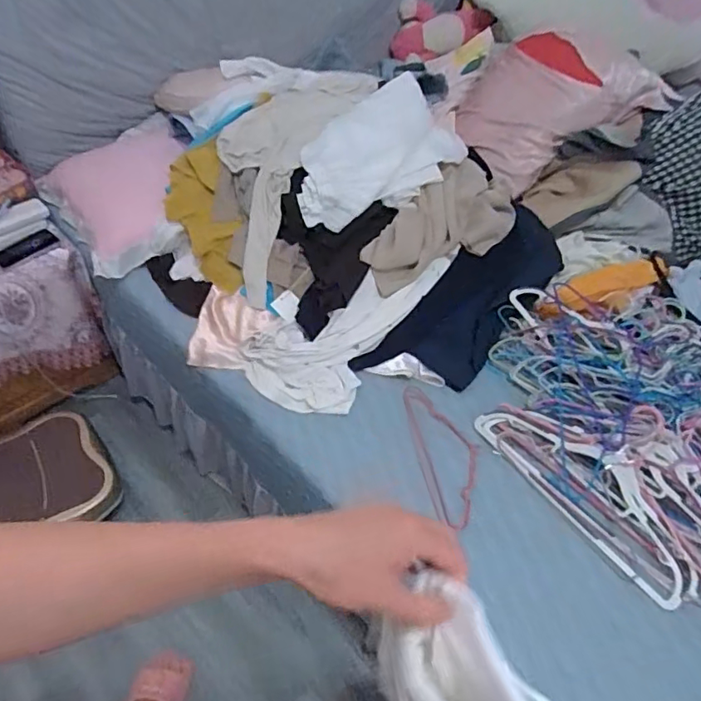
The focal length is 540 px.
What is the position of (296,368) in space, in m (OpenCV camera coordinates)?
(-0.111, 0.036, 1.089)

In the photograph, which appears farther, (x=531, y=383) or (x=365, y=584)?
(x=531, y=383)

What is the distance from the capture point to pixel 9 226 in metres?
1.276

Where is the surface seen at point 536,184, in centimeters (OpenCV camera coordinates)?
(37.5, -33.5, 113.5)

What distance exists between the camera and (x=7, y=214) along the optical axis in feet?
4.165

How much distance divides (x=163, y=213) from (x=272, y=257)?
0.312m

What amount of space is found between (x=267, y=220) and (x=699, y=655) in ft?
3.549

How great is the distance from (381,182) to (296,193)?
0.601 ft

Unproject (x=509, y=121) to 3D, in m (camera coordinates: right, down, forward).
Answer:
(0.317, -0.458, 1.124)

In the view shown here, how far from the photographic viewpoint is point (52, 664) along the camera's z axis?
107.1 centimetres

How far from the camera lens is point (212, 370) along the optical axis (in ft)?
3.709

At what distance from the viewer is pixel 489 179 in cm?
115.4

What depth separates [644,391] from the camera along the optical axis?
3.280ft

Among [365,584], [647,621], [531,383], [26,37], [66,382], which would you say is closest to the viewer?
[365,584]

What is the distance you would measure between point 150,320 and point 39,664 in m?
0.770

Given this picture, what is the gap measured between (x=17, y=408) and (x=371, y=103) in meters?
1.221

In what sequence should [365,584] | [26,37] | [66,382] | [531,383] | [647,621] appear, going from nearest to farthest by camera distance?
[365,584] → [647,621] → [531,383] → [26,37] → [66,382]

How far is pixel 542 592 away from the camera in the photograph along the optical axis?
89.1 centimetres

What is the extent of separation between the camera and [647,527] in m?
0.869

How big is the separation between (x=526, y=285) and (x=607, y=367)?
23.0cm

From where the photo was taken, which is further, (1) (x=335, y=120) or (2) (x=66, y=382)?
(2) (x=66, y=382)

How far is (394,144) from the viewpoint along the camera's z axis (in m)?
1.191
